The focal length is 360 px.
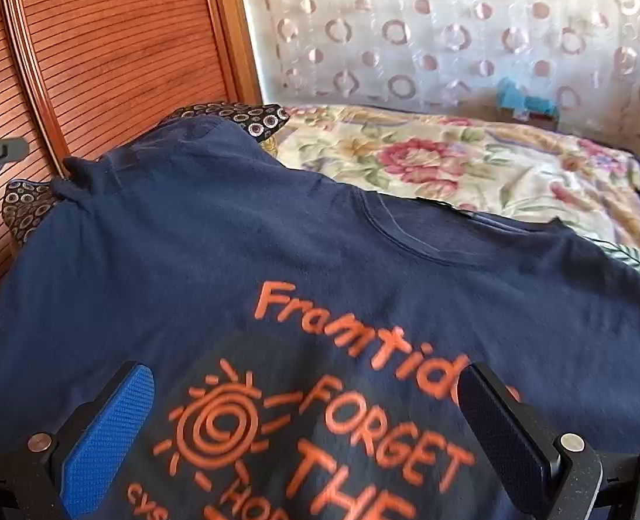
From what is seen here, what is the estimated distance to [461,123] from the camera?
107.8 centimetres

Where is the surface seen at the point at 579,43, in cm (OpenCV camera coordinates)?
(125.1, -103.0, 117.5)

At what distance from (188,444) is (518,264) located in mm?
223

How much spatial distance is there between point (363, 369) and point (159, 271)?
0.535ft

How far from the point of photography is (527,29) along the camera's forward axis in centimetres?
128.1

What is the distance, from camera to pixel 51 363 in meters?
0.193

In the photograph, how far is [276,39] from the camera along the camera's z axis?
188.2cm

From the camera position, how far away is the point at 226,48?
3.617 ft

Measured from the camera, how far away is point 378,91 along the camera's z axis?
6.069ft

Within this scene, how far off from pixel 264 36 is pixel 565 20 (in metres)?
1.683

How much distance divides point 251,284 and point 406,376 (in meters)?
0.115

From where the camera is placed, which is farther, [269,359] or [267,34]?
[267,34]

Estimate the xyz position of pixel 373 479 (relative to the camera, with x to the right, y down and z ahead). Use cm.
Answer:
(2.4, 9.3, 13.4)

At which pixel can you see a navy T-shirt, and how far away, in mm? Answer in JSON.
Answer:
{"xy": [368, 285], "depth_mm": 220}

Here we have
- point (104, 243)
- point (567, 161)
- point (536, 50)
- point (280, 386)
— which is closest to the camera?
point (280, 386)

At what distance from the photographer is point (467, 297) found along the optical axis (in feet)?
0.662

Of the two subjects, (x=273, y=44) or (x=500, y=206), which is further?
(x=273, y=44)

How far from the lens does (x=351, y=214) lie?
277 mm
